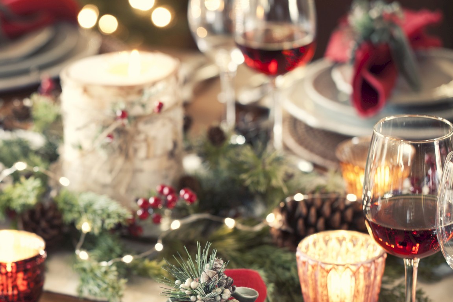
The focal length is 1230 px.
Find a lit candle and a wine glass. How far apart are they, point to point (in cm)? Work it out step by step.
Lit candle: pixel (121, 123), depth ≈ 123.4 cm
Wine glass: pixel (407, 219), depth ≈ 101.4 cm
Difference across the image ≈ 24.8 cm
Depth difference = 123.4 − 101.4 = 22.0 cm
Distance = √(difference across the image² + depth difference²) = √(24.8² + 22.0²) = 33.2 cm
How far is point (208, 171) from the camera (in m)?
1.363
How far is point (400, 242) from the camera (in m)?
1.013
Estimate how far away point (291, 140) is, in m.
1.478
